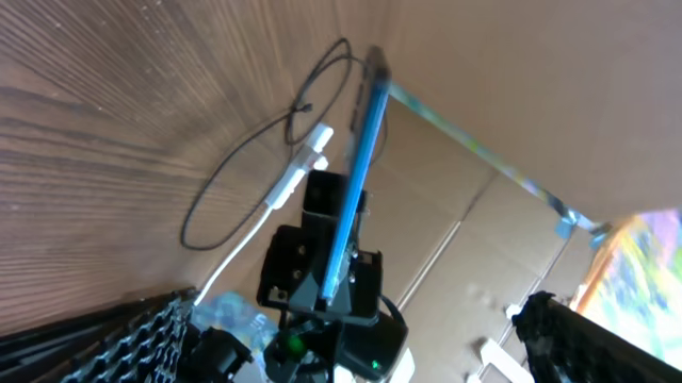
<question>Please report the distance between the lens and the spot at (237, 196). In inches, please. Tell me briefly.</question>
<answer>22.4 in or so.</answer>
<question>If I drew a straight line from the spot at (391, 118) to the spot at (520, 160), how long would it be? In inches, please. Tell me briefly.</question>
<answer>About 16.6 in apart.</answer>
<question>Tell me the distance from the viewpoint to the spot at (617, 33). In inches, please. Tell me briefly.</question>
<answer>The camera is 21.3 in from the spot at (617, 33).</answer>
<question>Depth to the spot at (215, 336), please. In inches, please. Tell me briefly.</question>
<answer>It's about 19.7 in away.</answer>
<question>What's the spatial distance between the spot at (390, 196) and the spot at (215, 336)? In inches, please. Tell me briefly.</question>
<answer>About 28.8 in apart.</answer>
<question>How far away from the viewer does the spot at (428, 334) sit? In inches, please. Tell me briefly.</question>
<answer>It's roughly 41.5 in from the lens.</answer>
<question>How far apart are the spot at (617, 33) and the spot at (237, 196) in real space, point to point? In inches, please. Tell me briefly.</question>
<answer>The distance is about 26.0 in.</answer>
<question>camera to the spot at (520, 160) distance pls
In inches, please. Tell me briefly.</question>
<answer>Somewhere near 40.9 in.</answer>
